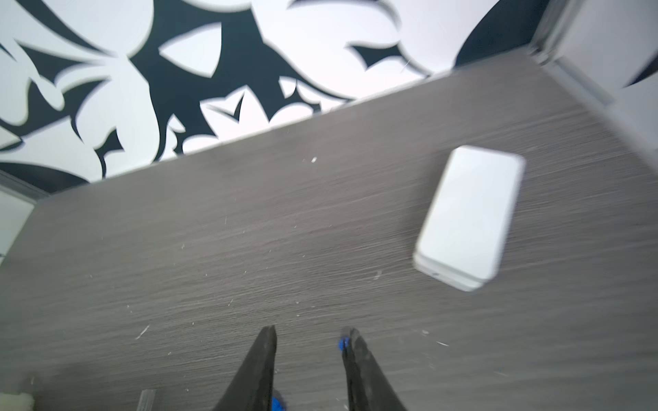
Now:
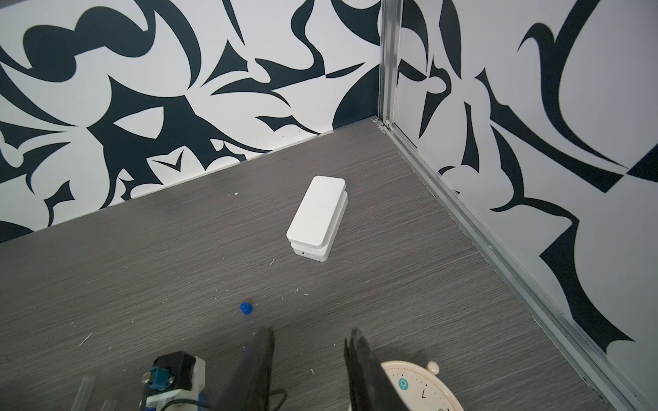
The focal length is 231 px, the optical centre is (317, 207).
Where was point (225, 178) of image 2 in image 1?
[297, 136]
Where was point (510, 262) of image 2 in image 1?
out of view
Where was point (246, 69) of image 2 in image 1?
out of view
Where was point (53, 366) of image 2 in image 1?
[111, 359]
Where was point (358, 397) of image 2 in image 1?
on the gripper
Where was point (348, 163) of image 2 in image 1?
[494, 124]
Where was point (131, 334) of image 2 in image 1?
[192, 341]
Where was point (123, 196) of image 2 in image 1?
[175, 150]
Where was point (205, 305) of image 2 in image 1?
[284, 322]
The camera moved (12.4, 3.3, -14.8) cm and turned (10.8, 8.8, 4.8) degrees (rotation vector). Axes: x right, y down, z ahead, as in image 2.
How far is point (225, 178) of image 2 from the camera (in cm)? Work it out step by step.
In image 1: (297, 136)
Lens distortion: small
Without the rotation = (297, 136) rotated by (-10.8, -8.8, -4.8) degrees = (258, 184)
Shift in x = 258 - 225 = 33 px
Pixels from centre = 258 - 317 = -59 px
Depth = (focal length * move right - pixels from centre * move ahead) / shift = (231 * 12.4 - (-59) * (-14.8)) / 33 = (2864.4 - 873.2) / 33 = 1991.2 / 33 = 60.3 cm
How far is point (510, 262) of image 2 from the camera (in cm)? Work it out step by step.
In image 1: out of view, so can't triangulate
Depth: about 37.4 cm
